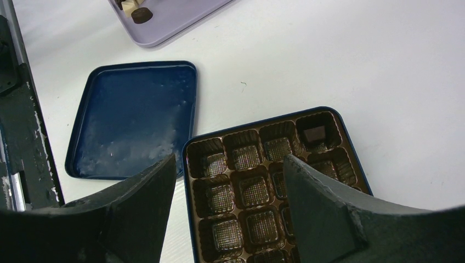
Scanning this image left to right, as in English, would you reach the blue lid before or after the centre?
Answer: before
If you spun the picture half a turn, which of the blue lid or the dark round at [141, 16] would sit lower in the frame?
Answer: the dark round
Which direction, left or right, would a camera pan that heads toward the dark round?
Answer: left
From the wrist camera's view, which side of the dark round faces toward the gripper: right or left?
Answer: right
